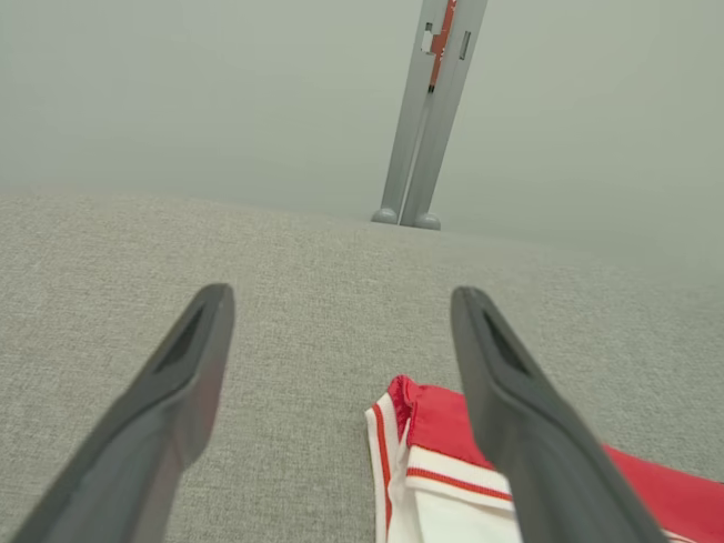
* **the surface at (518, 102) camera distance:** 771 mm
* **the surface at (560, 167) distance to camera:** 827 mm
* **point-to-point distance the surface at (32, 90)–the surface at (518, 102):** 661 mm
* **the surface at (660, 34) z-depth:** 739 mm
* **the surface at (32, 90) z-depth:** 694 mm
